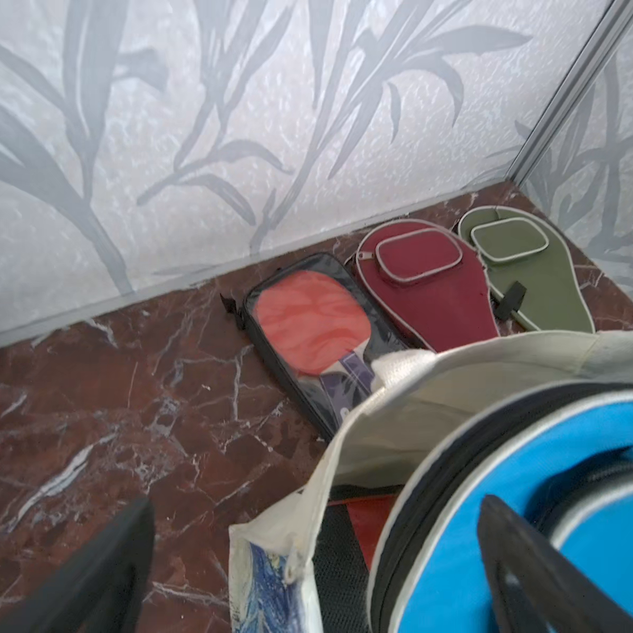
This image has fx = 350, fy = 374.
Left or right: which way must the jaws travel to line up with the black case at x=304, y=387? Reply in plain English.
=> To bring the tool in line with the black case at x=304, y=387, nudge it left.
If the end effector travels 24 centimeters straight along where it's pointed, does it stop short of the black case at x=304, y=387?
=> yes
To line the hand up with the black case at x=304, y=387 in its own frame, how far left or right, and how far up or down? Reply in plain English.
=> In the end effector's frame, pointing the fingers straight at the black case at x=304, y=387 calls for a shift of 1.3 centimeters to the left and 19.4 centimeters down.
